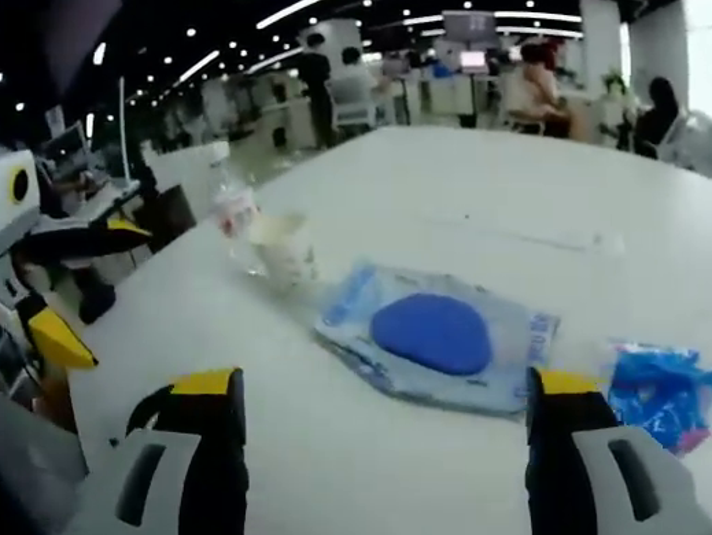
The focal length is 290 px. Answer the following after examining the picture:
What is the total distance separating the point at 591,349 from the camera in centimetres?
18.7

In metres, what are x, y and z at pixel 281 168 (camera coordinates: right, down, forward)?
(-0.971, -1.258, 3.508)

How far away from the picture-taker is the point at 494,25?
1963mm

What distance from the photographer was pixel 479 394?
0.618ft

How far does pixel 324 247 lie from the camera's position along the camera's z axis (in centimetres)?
40.3

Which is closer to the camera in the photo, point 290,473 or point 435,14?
point 290,473

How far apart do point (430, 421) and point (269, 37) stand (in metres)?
5.42

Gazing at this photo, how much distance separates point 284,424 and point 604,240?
0.43 metres

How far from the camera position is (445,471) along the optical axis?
6.07 inches

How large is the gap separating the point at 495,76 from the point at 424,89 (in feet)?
3.59

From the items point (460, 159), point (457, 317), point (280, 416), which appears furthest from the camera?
point (460, 159)

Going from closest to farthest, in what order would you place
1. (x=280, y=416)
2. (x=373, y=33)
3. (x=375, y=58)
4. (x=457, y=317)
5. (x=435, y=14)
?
(x=280, y=416) → (x=457, y=317) → (x=373, y=33) → (x=375, y=58) → (x=435, y=14)

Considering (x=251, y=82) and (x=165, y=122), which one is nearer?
(x=165, y=122)

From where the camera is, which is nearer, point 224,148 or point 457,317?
point 457,317

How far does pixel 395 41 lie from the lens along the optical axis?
8.418 ft

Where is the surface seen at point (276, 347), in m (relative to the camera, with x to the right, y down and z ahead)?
(-0.079, 0.080, 0.274)

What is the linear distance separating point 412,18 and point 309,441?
18.293 ft

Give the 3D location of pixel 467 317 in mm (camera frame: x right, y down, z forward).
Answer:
(97, 45, 240)

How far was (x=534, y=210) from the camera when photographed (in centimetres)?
37.7

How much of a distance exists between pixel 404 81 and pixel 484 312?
3581mm

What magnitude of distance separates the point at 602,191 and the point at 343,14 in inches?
202.13

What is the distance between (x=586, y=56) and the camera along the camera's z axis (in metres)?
2.59

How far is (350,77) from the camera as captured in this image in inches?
93.61
